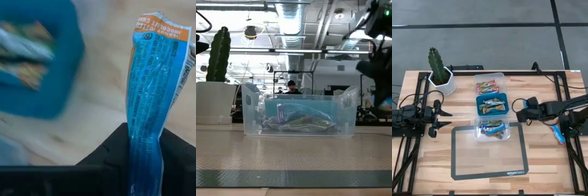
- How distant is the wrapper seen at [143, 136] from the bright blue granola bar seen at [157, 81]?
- 0.026 meters
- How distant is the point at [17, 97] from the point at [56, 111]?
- 0.054 meters
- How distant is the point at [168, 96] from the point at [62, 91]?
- 0.152 meters
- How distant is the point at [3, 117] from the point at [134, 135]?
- 0.206 meters
